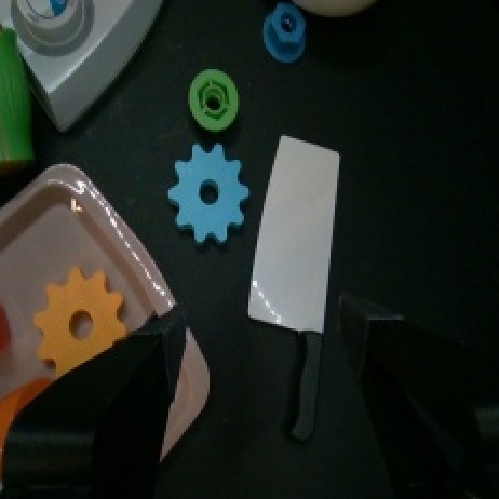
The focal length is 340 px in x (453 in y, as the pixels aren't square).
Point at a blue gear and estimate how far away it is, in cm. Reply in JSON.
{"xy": [210, 191], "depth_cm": 26.1}
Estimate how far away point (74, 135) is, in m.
0.26
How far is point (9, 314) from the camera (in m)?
0.22
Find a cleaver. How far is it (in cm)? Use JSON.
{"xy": [292, 260], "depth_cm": 25.9}
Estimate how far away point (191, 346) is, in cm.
22.7
